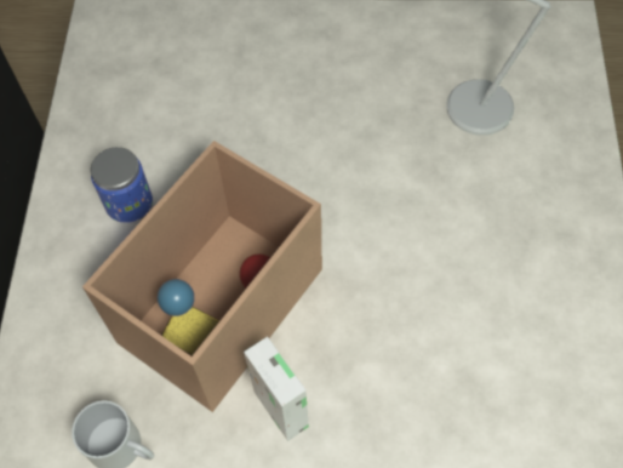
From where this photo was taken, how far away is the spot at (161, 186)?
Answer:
1.51 m.
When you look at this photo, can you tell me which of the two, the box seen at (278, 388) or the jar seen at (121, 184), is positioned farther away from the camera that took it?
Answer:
The jar.
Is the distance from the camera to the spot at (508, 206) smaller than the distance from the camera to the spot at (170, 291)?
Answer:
No.
